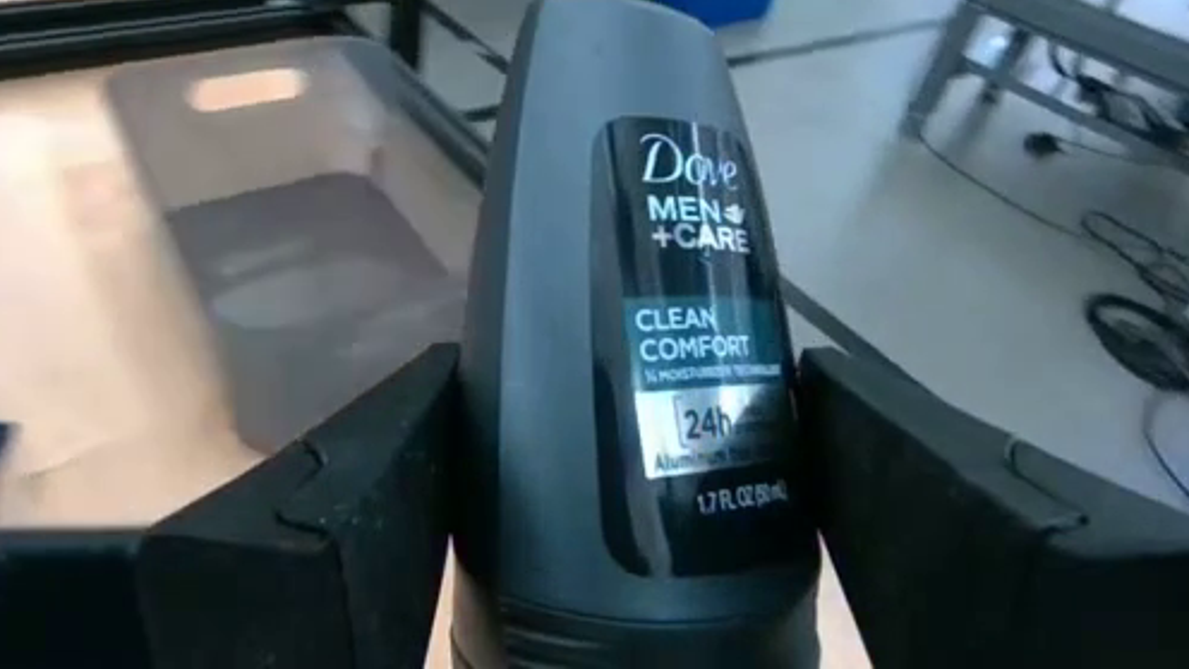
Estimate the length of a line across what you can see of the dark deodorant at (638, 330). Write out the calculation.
True size ≈ 3.8 cm
Edge pixels: (466, 330), (787, 330)
Apparent size = 787 − 466 = 321 px
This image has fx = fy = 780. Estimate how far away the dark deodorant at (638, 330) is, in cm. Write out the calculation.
Depth = focal length × true size / apparent size = 780 × 3.8 / 321 = 9.2 cm
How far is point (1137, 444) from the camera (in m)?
1.60
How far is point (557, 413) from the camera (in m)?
0.08
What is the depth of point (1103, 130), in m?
2.34
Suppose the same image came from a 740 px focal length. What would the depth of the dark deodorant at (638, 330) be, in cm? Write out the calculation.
Depth = focal length × true size / apparent size = 740 × 3.8 / 321 = 8.8 cm
